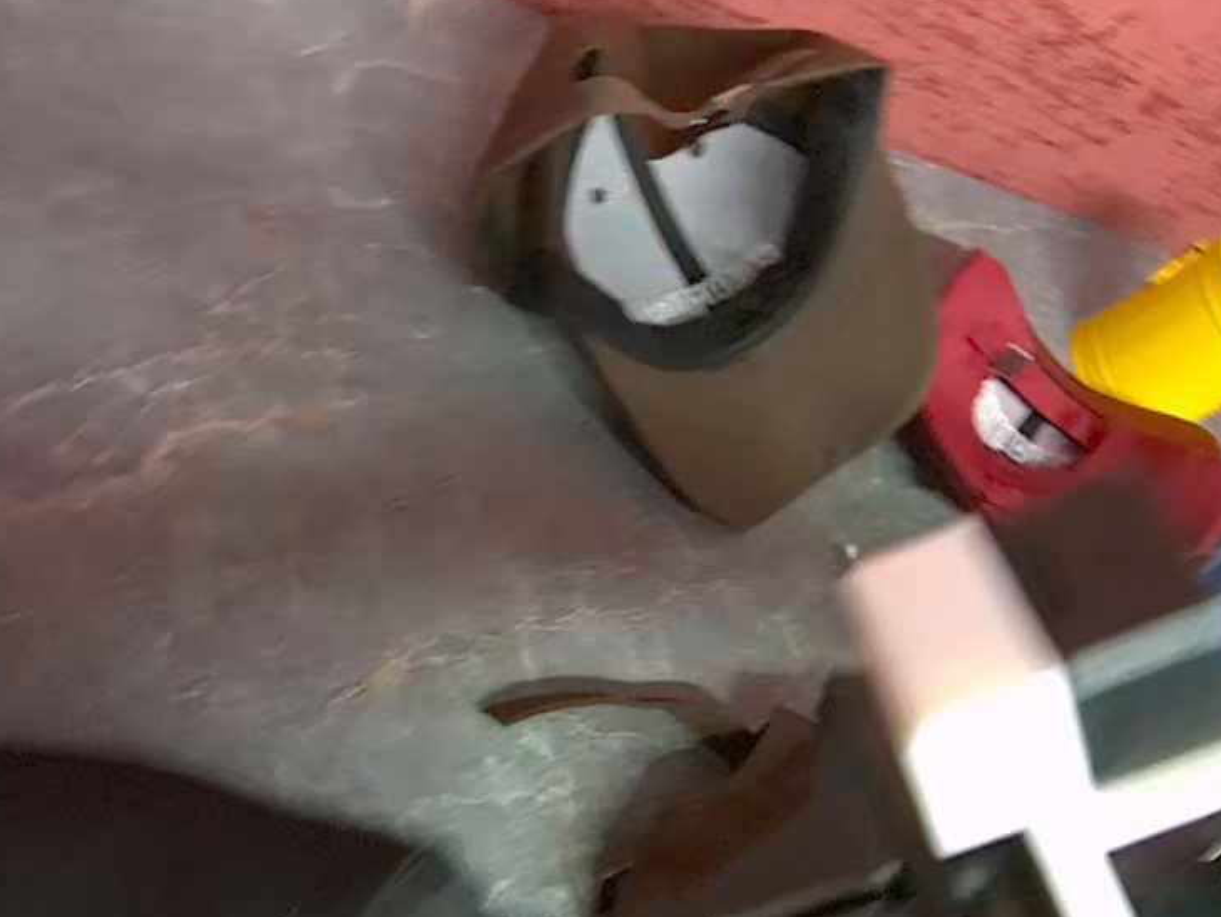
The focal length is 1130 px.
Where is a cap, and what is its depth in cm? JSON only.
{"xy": [701, 226], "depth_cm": 60.1}
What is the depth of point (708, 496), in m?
0.536
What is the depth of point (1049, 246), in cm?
82.9
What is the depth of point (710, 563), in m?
0.536
